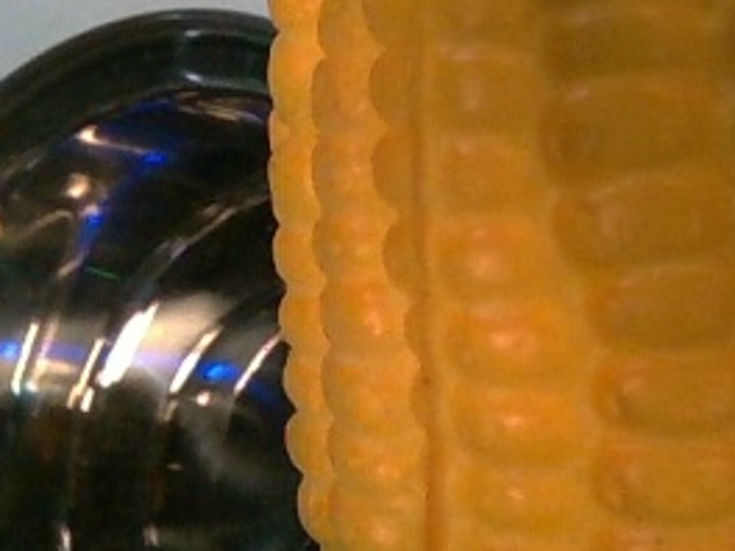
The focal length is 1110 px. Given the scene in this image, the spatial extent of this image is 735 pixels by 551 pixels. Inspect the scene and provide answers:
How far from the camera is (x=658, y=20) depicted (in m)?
0.058

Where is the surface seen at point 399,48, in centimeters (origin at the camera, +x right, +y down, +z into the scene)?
(0.2, -1.3, 6.5)

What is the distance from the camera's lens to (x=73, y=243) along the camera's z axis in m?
0.370

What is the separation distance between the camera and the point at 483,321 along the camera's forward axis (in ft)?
0.205

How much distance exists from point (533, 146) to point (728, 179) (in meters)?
0.011

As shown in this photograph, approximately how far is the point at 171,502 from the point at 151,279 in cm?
7.4

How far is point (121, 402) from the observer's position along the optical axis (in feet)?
1.274

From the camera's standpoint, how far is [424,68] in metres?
0.064

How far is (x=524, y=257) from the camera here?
6.2 centimetres

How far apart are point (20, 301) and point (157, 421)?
59mm

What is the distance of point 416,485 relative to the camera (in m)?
0.066

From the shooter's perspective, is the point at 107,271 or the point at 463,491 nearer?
the point at 463,491

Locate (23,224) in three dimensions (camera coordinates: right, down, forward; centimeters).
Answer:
(-10.5, -1.7, 36.0)

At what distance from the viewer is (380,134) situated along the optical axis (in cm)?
6.6

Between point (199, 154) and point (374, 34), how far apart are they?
0.968ft

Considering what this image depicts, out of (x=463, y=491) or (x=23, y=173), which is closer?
(x=463, y=491)

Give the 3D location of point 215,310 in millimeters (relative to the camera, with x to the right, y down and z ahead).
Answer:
(-50, 11, 388)

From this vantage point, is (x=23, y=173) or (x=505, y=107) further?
(x=23, y=173)

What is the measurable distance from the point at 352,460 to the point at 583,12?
30 mm

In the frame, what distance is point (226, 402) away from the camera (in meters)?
0.387
